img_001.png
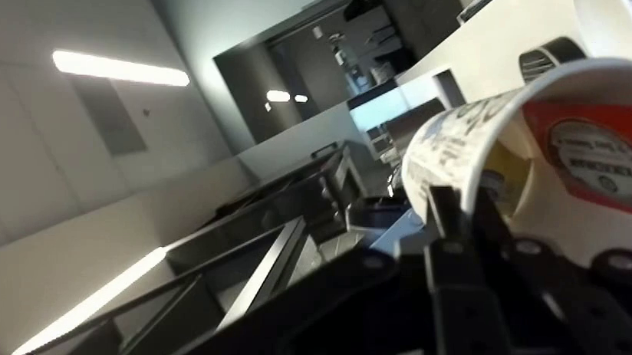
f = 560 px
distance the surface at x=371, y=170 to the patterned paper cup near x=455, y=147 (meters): 3.57
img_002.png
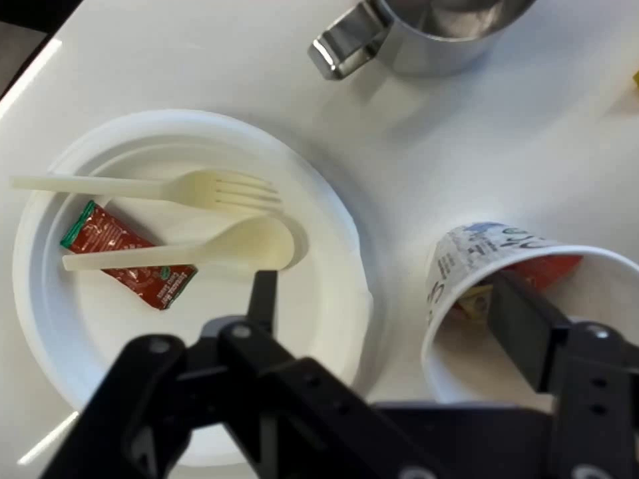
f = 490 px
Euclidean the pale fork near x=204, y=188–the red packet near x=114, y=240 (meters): 0.07
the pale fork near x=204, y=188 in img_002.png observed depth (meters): 0.29
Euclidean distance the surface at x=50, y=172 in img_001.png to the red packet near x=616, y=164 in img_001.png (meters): 2.45
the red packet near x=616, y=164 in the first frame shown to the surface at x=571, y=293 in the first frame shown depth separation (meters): 0.09
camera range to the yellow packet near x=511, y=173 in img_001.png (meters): 0.25
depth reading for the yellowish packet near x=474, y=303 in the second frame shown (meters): 0.27
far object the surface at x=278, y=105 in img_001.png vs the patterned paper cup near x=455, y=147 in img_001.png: surface at x=278, y=105 in img_001.png
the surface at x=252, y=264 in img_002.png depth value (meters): 0.29
